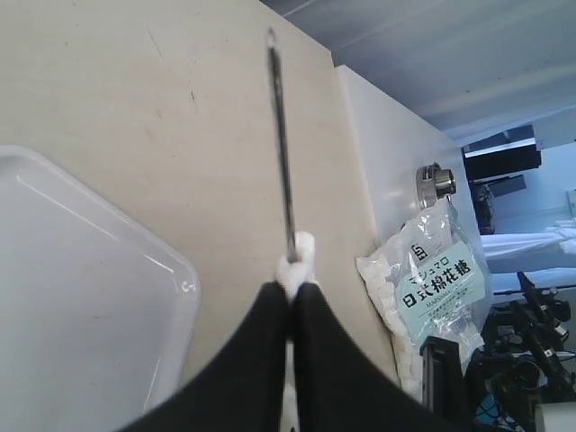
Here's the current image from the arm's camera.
How far off is the surface at (294, 47) from whoever took this picture (meters)?
0.727

How far off is the surface at (112, 328) from whoever took this picture (meters)?
0.305

How far off is the surface at (553, 266) from whoever took this picture (meters)?
3.769

How far off is the surface at (85, 205) from whoever took this picture (meters)?
0.308

